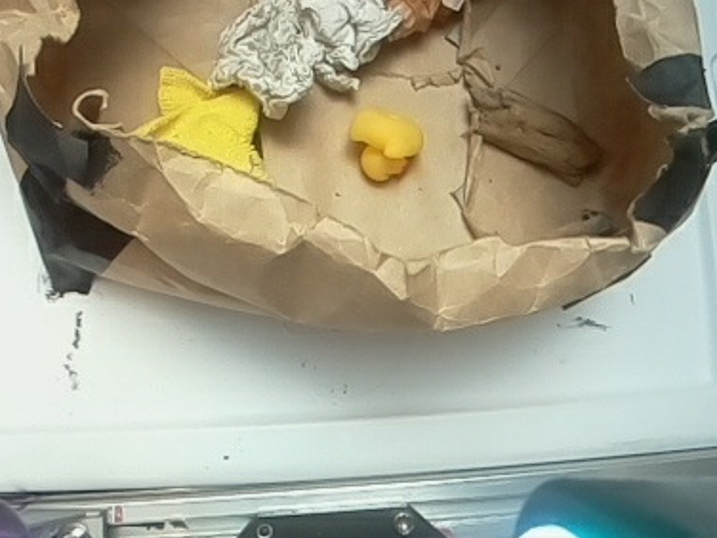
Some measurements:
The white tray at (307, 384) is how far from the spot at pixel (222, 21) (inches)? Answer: 7.2
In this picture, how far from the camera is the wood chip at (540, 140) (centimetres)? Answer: 30.5
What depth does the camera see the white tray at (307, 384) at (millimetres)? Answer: 292
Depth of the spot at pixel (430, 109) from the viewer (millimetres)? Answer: 321
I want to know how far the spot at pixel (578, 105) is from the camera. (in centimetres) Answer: 32.1
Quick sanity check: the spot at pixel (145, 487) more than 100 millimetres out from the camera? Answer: yes
